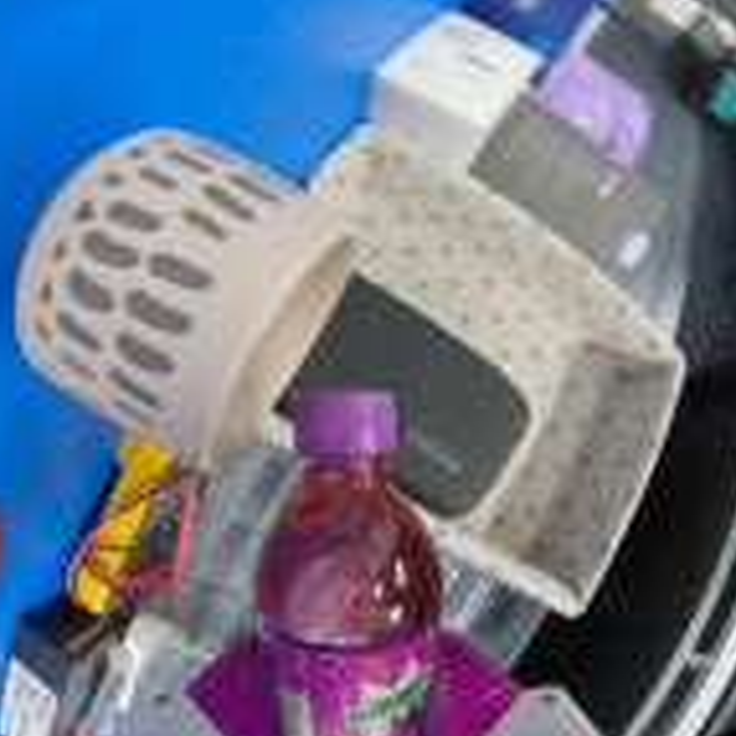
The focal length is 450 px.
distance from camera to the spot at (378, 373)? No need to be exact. 29 centimetres.
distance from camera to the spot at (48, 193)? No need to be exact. 11 centimetres.
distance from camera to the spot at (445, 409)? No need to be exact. 29 centimetres.
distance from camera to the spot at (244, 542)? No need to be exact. 34 centimetres.
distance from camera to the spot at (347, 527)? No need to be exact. 10 centimetres.
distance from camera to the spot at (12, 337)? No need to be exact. 12 centimetres.
